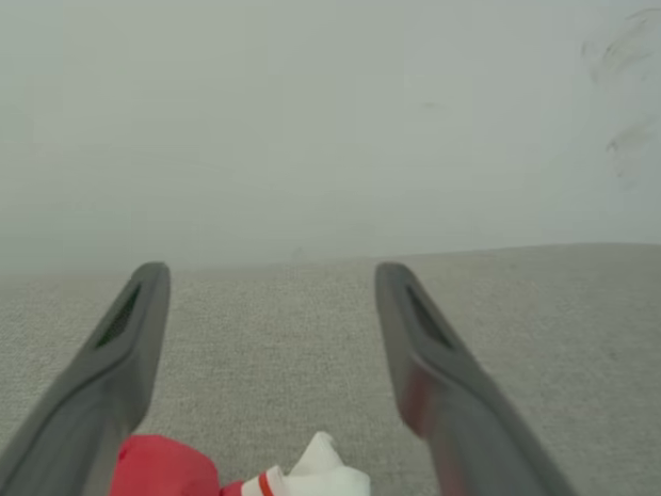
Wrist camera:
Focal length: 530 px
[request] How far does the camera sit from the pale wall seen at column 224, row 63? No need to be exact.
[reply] 50 cm.
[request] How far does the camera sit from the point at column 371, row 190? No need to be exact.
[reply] 57 cm.
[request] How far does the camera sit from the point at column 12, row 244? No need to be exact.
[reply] 56 cm.
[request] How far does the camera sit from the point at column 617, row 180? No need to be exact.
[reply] 59 cm.
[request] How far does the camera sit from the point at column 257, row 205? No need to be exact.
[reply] 56 cm.
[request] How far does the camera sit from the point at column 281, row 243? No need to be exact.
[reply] 58 cm.
